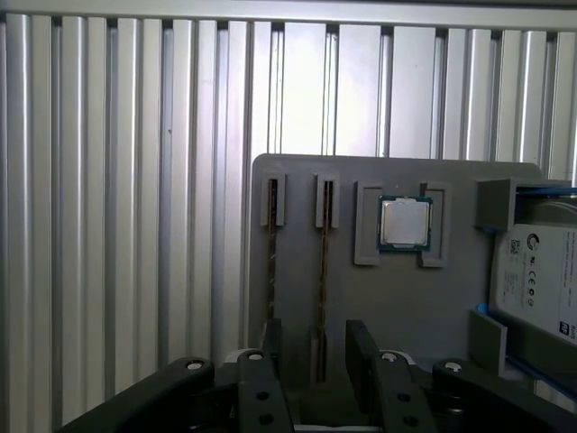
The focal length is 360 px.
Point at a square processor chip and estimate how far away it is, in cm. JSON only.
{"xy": [403, 216], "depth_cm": 24.0}
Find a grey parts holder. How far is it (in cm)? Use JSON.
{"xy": [413, 299], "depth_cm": 25.5}
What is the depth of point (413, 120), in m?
0.255
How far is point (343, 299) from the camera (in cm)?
25.5
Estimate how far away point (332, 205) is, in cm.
23.2
